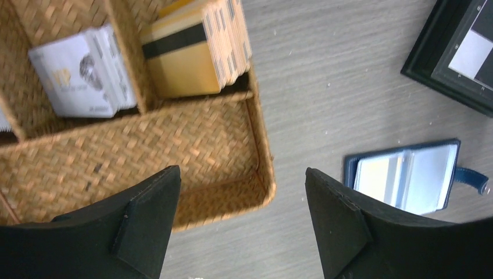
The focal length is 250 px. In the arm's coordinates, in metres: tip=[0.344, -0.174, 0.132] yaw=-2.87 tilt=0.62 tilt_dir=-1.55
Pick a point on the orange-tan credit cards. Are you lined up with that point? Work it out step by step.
Orange-tan credit cards: pixel (195, 52)
Where the gripper would land if lowered vertically: (222, 128)
Offset right in the image ~ -0.024 m
Offset up in the image ~ 0.069 m
Image right, in the arm's axes = (cos(yaw), sin(yaw)) = (cos(-2.87), sin(-2.87)) = (-0.963, -0.268)
Image up, in the arm's axes = (-sin(yaw), cos(yaw)) = (0.268, -0.963)
Move = offset right * image right + offset up * image up = -0.024 * (-0.963, -0.268) + 0.069 * (0.268, -0.963) = (0.042, -0.060) m
New position = tip + move = (0.344, -0.174) + (0.042, -0.060) = (0.386, -0.234) m
Distance to move = sqrt(0.042**2 + (-0.060)**2) = 0.073 m
Lined up (within 0.02 m)? 0.073 >= 0.02, so no
